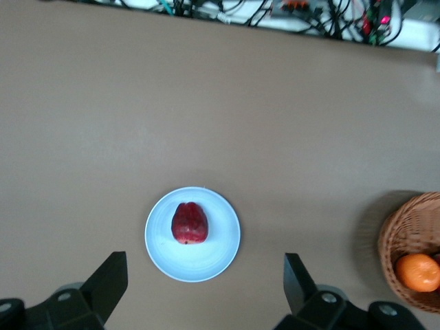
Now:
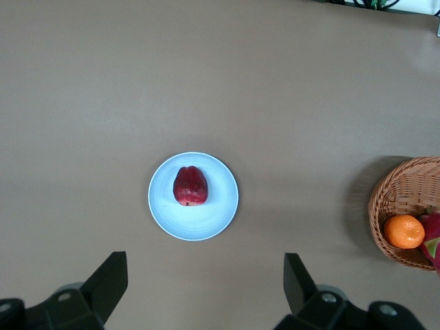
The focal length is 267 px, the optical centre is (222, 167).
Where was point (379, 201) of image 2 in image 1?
[390, 238]
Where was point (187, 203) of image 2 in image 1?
[186, 242]
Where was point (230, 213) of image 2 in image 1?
[232, 252]
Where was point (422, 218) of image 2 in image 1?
[436, 257]
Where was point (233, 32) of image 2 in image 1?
[234, 67]
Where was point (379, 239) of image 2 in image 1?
[393, 281]
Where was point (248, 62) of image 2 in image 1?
[249, 96]
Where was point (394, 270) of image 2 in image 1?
hidden
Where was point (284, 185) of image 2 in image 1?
[289, 221]
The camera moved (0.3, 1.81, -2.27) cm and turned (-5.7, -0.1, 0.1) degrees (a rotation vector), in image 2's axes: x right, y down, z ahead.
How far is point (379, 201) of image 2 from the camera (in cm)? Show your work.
In image 1: (390, 238)
Lens distortion: small
Corrected for the turn = (390, 238) rotated by (5.7, 0.1, -0.1) degrees = (387, 210)
Shift in y = 210 - 201 = 9 px, too small to triangulate
Estimated depth ≈ 56.1 cm
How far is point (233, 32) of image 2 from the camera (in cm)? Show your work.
In image 1: (234, 67)
Lens distortion: small
Corrected for the turn = (234, 67) rotated by (5.7, 0.1, -0.1) degrees = (235, 35)
Shift in y = 35 - 32 = 3 px, too small to triangulate
Estimated depth ≈ 58.4 cm
